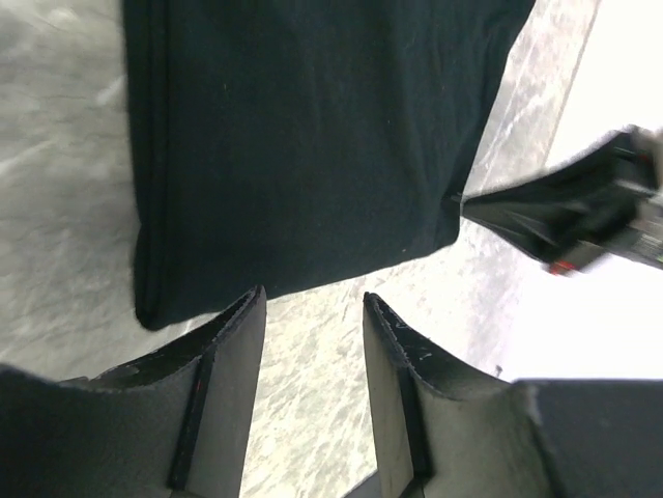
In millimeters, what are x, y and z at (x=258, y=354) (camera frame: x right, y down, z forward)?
(-24, 34, 134)

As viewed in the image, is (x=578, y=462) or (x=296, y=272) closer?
(x=578, y=462)

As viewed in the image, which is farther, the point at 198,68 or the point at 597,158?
the point at 597,158

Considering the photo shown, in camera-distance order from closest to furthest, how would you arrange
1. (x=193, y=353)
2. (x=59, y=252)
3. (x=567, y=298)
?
1. (x=193, y=353)
2. (x=59, y=252)
3. (x=567, y=298)

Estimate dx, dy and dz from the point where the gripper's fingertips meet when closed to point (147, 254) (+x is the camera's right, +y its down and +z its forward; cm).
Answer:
(-7.4, -1.6, 2.8)

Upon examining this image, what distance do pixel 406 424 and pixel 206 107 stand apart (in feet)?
0.524

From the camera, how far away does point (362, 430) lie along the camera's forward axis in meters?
0.430

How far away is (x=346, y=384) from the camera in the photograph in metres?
0.371

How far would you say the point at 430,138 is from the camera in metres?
0.289

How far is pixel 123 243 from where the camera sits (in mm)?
177

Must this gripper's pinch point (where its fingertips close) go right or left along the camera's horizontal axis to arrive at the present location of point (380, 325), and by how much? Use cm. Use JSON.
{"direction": "right", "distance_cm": 1.9}

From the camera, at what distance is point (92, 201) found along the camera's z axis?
0.161m

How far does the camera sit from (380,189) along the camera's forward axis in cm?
25.9

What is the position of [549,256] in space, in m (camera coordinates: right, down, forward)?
(0.174, 0.004, 0.319)

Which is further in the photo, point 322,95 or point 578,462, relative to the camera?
point 322,95

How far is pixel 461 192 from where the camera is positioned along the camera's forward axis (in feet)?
1.179

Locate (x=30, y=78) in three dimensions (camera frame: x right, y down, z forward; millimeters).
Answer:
(-100, -58, 135)

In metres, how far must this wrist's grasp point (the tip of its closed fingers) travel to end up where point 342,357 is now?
0.214

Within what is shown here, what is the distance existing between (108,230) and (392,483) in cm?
14.8

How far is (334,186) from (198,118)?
0.268 feet

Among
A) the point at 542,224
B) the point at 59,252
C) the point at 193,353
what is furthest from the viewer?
the point at 542,224

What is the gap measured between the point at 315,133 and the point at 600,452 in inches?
7.78

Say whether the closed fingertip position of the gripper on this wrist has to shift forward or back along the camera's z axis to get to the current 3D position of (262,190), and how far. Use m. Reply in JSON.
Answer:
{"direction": "forward", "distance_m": 0.050}

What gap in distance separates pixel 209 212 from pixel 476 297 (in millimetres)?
470

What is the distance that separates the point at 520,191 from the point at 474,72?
0.317 ft

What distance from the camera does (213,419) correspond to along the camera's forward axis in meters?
0.086

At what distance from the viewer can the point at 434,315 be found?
477 mm
